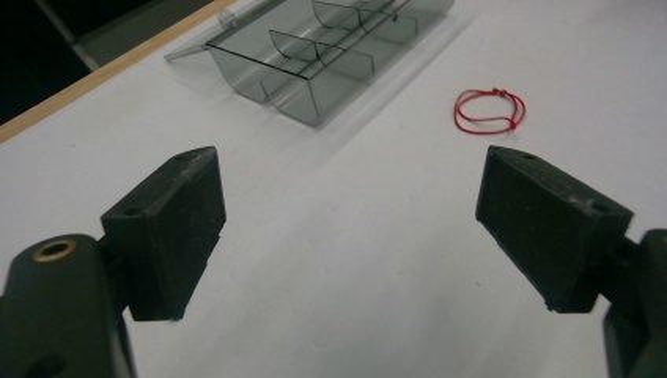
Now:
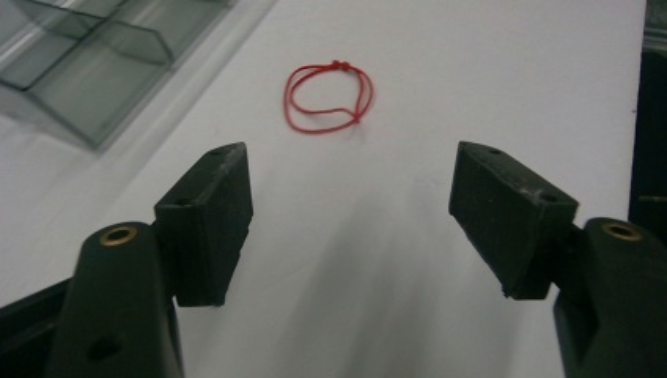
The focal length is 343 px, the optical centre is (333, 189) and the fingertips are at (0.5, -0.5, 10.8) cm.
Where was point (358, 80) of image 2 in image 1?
[513, 102]
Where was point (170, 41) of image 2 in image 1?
[375, 64]
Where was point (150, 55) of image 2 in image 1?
[355, 73]
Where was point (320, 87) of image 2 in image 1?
[482, 104]
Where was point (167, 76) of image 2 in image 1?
[364, 88]
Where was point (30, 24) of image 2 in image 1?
[274, 47]
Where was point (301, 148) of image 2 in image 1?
[466, 143]
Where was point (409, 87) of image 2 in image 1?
[556, 109]
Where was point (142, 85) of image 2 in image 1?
[347, 92]
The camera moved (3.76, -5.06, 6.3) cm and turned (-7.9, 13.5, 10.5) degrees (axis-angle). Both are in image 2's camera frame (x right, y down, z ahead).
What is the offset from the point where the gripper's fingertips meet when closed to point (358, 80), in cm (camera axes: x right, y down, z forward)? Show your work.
In image 1: (513, 102)
Lens distortion: small
Corrected for the turn = (513, 102) rotated by (7.9, -13.5, -10.5) degrees = (404, 36)
Shift in x = 404 − 358 = 46 px
Pixels from centre = 404 − 333 = 71 px
Depth = (focal length × move right − pixels from centre × move ahead) ÷ shift = (343 × 3.76 − 71 × 6.3) ÷ 46 = (1289.68 − 447.3) ÷ 46 = 842.38 ÷ 46 = 18.3 cm
Right of the camera = (x − centre x) × depth ÷ focal length = (358 − 333) × 18.3 ÷ 343 = 1.3 cm
Down from the camera = (y − centre y) × depth ÷ focal length = (80 − 189) × 18.3 ÷ 343 = -5.8 cm
From the fingertips = (right, down, depth) − fingertips = (1.3, -5.8, 18.3) − (0.5, -0.5, 10.8) = (0.8, -5.3, 7.5) cm
Between the fingers? no
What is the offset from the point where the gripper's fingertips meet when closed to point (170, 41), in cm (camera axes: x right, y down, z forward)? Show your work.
In image 1: (375, 64)
Lens distortion: small
Corrected for the turn = (375, 64) rotated by (7.9, -13.5, -10.5) degrees = (264, 8)
Shift in x = 264 − 170 = 94 px
Pixels from centre = 264 − 333 = -69 px
Depth = (focal length × move right − pixels from centre × move ahead) ÷ shift = (343 × 3.76 − (-69) × 6.3) ÷ 94 = (1289.68 − (-434.7)) ÷ 94 = 1724.38 ÷ 94 = 18.3 cm
Right of the camera = (x − centre x) × depth ÷ focal length = (170 − 333) × 18.3 ÷ 343 = -8.7 cm
Down from the camera = (y − centre y) × depth ÷ focal length = (41 − 189) × 18.3 ÷ 343 = -7.9 cm
From the fingertips = (right, down, depth) − fingertips = (-8.7, -7.9, 18.3) − (0.5, -0.5, 10.8) = (-9.2, -7.4, 7.5) cm
Between the fingers? no
